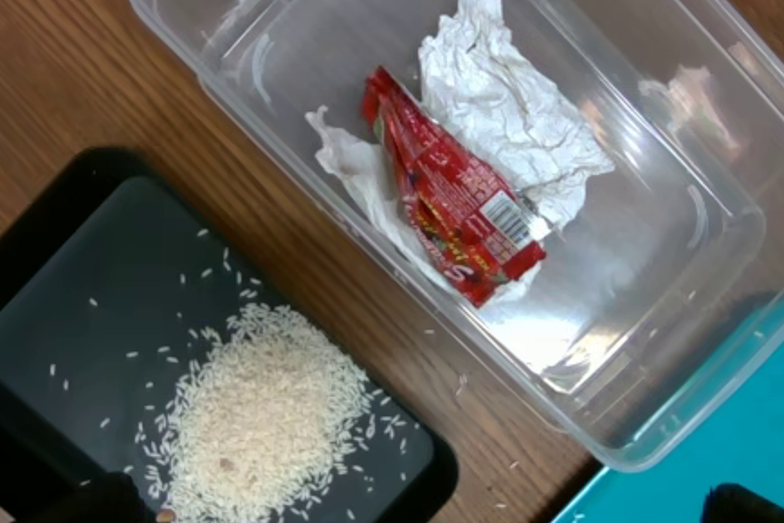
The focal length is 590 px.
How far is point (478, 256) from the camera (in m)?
0.311
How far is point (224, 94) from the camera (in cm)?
28.6
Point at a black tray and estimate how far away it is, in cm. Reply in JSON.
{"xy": [71, 298], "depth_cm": 34.0}
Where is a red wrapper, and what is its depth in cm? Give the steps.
Location: (467, 215)
Opposite edges: (363, 103), (518, 277)
Apparent size = sqrt((518 - 363)**2 + (277 - 103)**2) = 233 px
Physical size ~ 12.9 cm
Distance from the camera = focal length * physical size / apparent size = 590 * 12.9 / 233 = 32.7 cm
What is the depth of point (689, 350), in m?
0.366
